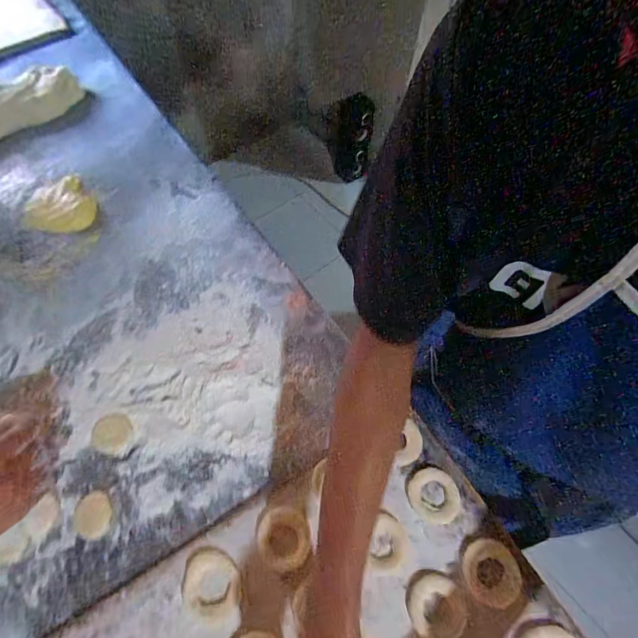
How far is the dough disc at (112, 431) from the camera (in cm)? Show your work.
Edge pixels: (90, 434), (133, 433)
True size: about 5.4 cm
Size in the image = sqrt((133 - 90)^2 + (434 - 433)^2) = 43 px
Focal length: about 400 px
Depth = focal length * true size / size in the image = 400 * 5.4 / 43 = 50.2 cm
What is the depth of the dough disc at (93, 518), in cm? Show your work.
Edge pixels: (93, 491), (92, 540)
True size: about 5.8 cm
Size in the image = sqrt((93 - 92)^2 + (540 - 491)^2) = 49 px
Depth = focal length * true size / size in the image = 400 * 5.8 / 49 = 47.3 cm
